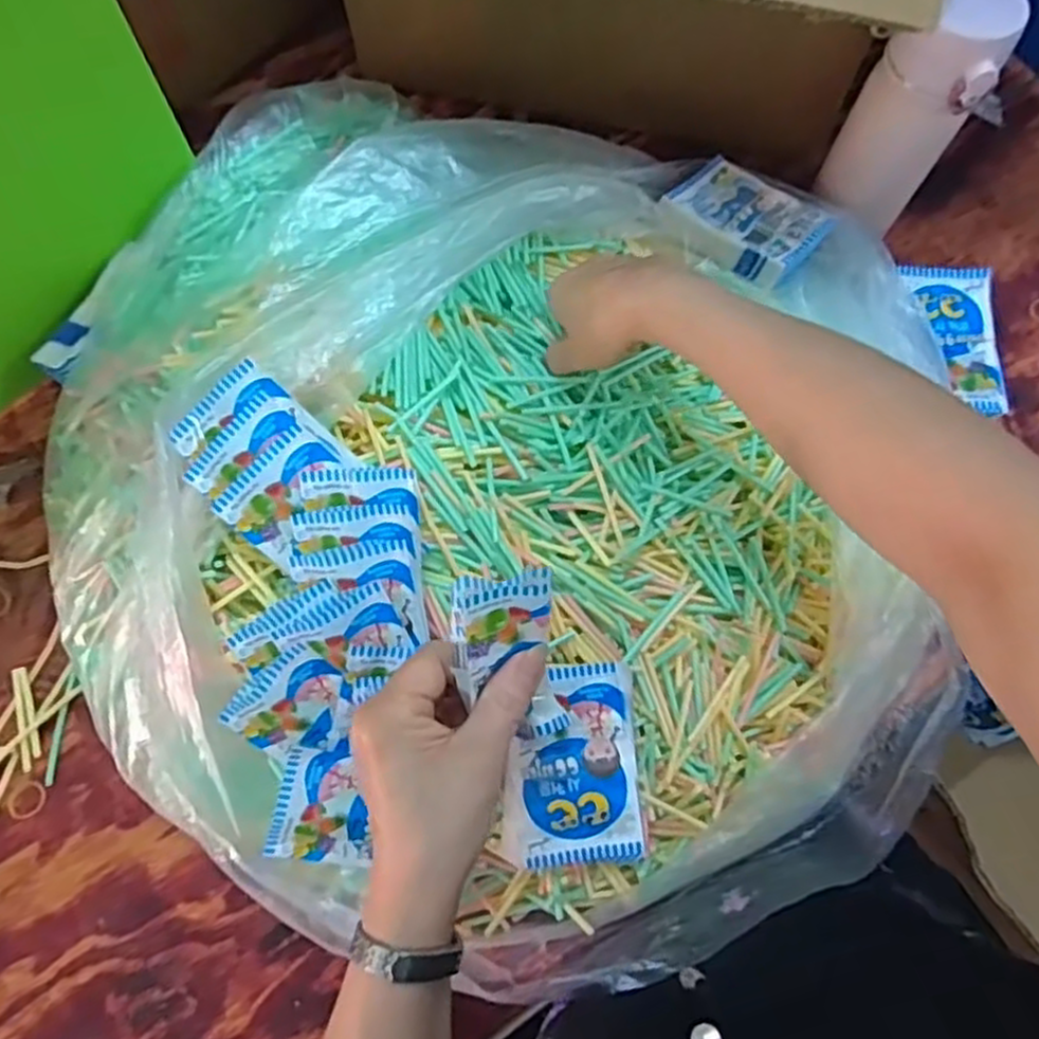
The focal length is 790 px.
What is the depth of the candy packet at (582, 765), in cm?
44.7
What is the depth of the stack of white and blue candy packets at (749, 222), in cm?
56.3
